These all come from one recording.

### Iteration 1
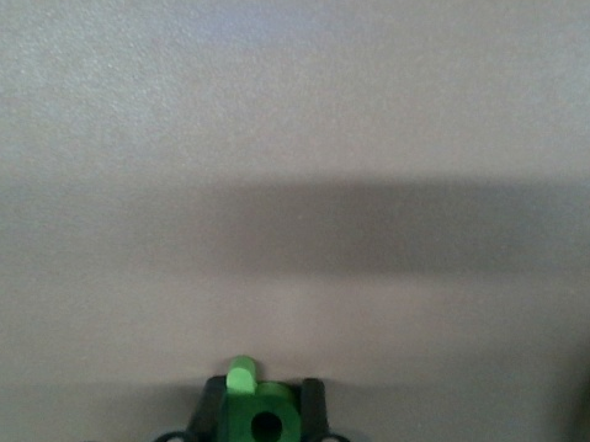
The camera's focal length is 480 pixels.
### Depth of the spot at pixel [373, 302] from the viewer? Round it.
15 cm


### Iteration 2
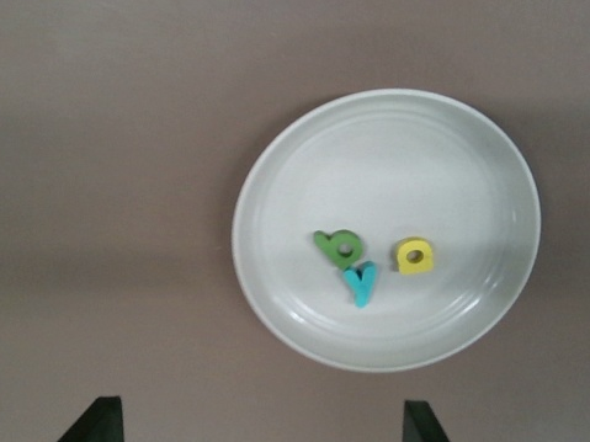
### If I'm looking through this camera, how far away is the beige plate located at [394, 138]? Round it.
30 cm

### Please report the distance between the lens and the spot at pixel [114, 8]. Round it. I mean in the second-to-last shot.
14 cm

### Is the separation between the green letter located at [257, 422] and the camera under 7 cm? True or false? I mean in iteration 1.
false

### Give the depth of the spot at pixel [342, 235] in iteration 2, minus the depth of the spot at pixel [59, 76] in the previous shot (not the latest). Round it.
18 cm

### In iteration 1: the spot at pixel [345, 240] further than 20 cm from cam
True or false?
false

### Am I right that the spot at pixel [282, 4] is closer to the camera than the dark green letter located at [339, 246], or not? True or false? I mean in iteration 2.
true

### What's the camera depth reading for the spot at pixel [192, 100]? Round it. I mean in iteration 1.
14 cm

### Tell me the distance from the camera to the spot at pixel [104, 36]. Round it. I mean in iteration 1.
14 cm

